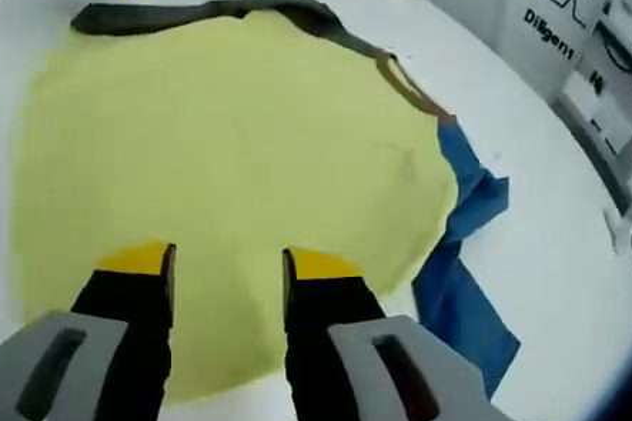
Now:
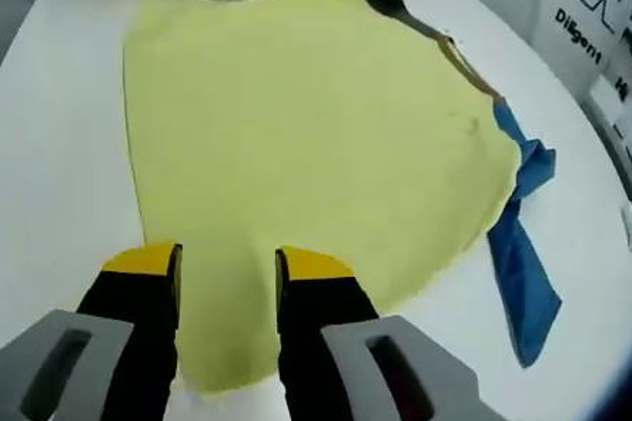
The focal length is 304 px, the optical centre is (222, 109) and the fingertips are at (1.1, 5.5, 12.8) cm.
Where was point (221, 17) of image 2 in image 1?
[144, 48]
